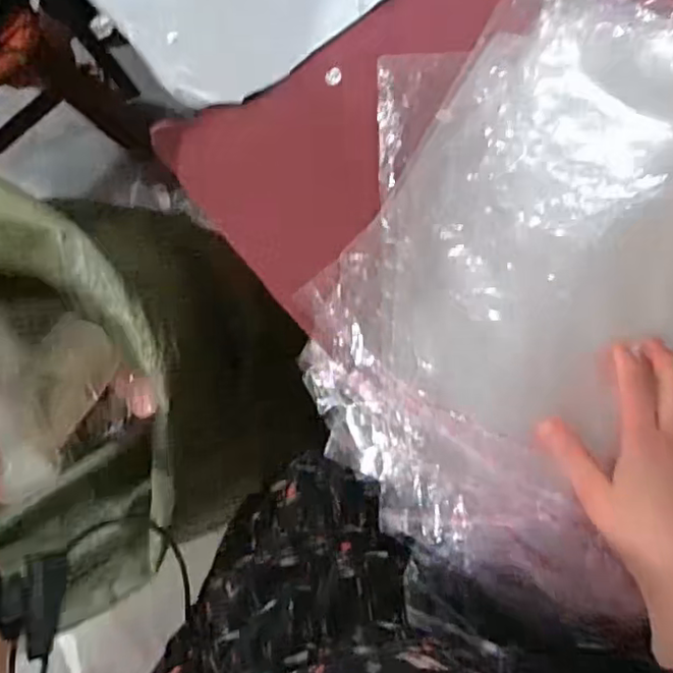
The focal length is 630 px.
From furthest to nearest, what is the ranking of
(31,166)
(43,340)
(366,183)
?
(31,166)
(43,340)
(366,183)

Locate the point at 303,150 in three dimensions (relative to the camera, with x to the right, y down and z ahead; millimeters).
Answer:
(-25, -162, 531)

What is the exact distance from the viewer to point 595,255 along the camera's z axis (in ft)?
1.553

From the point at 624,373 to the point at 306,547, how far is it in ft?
0.968

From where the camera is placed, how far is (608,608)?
0.428m

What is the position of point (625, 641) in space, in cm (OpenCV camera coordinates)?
(19.0, 19.4, 41.8)

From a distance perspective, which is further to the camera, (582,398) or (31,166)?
(31,166)

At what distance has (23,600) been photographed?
1.648ft

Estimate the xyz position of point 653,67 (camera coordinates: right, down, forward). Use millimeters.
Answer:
(266, -226, 486)

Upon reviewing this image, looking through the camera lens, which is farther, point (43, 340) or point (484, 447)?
point (43, 340)

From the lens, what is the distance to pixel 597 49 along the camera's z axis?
0.499 metres

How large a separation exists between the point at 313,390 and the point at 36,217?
0.315 meters

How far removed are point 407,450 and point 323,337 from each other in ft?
0.335

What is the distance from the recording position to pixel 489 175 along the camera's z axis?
477 mm

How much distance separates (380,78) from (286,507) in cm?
39.9

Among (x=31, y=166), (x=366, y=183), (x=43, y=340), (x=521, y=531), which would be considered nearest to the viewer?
(x=521, y=531)

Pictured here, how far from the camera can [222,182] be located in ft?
1.735

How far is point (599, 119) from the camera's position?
0.482m

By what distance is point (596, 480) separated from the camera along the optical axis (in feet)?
1.405

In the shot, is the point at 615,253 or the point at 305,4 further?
the point at 305,4

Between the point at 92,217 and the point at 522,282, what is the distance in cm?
50.8

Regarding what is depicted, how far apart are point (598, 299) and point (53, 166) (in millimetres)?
1162

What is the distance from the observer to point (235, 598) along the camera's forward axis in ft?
1.772
